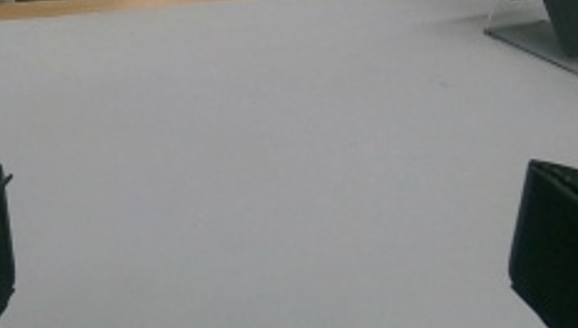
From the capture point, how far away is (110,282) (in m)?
0.202

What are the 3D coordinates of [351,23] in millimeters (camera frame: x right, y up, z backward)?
(52, 122, -478)

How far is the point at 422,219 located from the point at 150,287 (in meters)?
0.134

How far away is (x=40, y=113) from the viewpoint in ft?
0.947

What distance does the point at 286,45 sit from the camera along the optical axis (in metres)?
0.417

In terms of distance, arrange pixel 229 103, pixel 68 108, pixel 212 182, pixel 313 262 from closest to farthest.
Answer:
pixel 313 262 → pixel 212 182 → pixel 68 108 → pixel 229 103

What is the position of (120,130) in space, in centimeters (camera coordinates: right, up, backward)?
(-9.4, 1.9, -28.8)

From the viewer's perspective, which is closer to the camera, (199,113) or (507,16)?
(199,113)

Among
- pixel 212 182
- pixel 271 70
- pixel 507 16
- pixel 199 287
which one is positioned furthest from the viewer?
pixel 507 16

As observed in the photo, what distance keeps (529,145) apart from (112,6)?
36.5cm

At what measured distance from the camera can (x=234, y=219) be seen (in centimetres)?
24.5

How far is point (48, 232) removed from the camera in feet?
0.710

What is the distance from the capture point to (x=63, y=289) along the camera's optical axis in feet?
0.638

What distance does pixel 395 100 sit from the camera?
1.211 ft

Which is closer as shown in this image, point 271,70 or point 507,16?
point 271,70

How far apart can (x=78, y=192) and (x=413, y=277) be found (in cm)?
15.2

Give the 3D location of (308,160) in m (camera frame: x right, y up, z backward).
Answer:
(0.009, 0.002, -0.294)

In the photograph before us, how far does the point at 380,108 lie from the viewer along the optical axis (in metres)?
0.357

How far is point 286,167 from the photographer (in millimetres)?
284

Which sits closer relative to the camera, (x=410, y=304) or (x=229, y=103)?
(x=410, y=304)

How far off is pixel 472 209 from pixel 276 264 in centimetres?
11.1

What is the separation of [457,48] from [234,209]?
0.291 meters

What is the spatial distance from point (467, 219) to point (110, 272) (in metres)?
0.169
